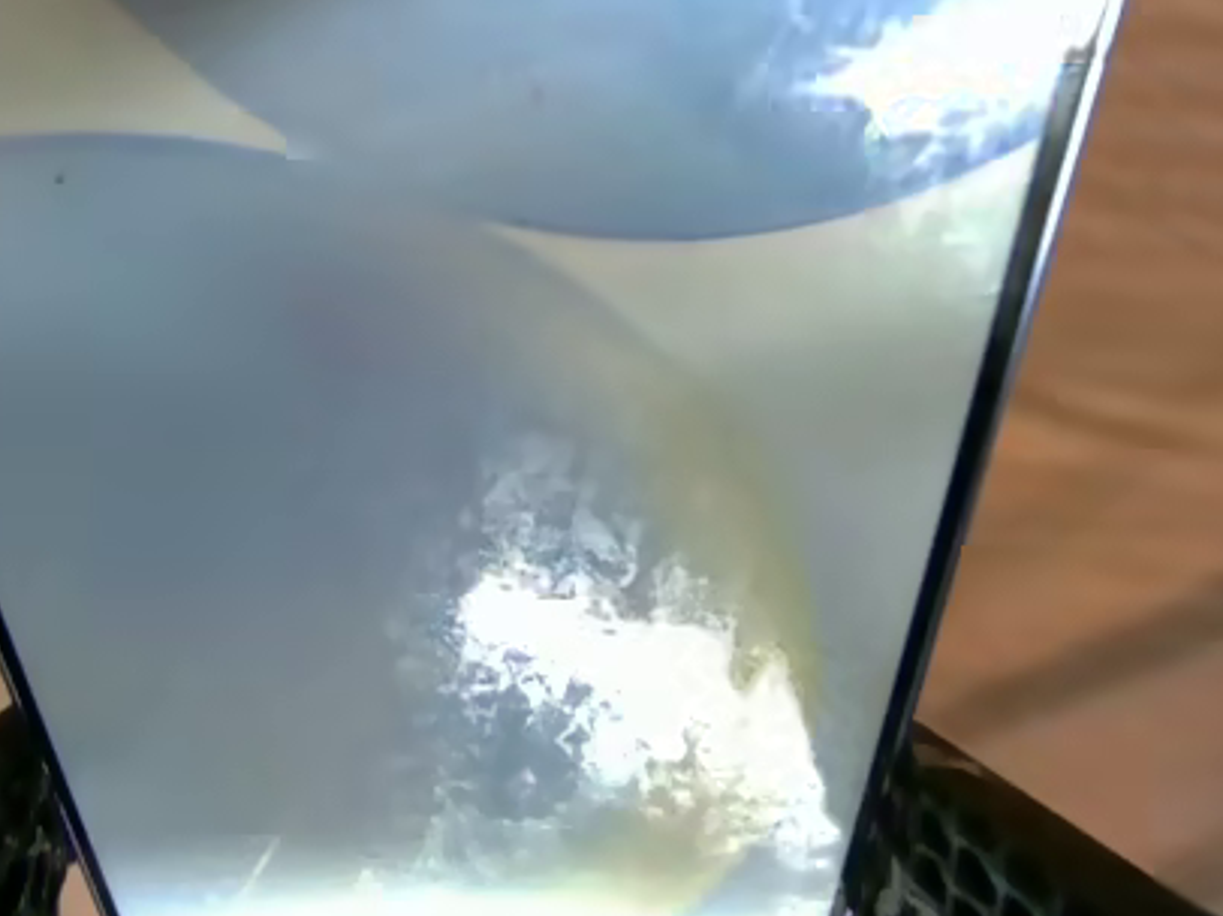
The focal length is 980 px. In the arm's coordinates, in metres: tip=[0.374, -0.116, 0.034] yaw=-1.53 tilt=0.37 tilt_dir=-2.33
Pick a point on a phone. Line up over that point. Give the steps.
Phone: at (441, 218)
Where the gripper would land: (471, 761)
Gap right in the image ≈ -0.002 m
Gap up in the image ≈ 0.059 m
Image right, in the arm's axes = (cos(yaw), sin(yaw)) = (cos(-1.53), sin(-1.53)) = (0.041, -0.999)
Image up, in the arm's axes = (-sin(yaw), cos(yaw)) = (0.999, 0.041)
Move = gap right * image right + gap up * image up = -0.002 * (0.041, -0.999) + 0.059 * (0.999, 0.041) = (0.059, 0.004) m
Target = tip + move = (0.374, -0.116) + (0.059, 0.004) = (0.433, -0.112) m
Length of the move = sqrt(0.059^2 + 0.004^2) = 0.059 m
Already lined up (within 0.02 m)? 0.059 >= 0.02, so no
